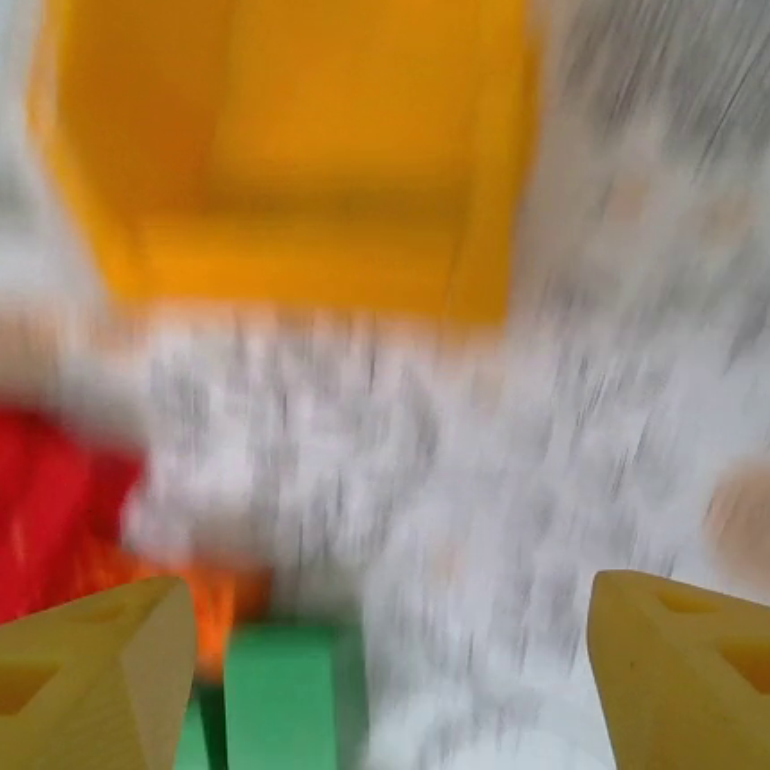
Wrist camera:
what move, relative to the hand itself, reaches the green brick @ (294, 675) Left by 2.5 cm / down by 9.0 cm / forward by 6.3 cm
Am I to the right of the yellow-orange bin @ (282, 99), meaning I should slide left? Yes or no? Yes
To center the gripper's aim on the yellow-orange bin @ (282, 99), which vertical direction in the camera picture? Up
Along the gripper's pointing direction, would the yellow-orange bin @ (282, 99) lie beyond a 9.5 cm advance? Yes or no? Yes
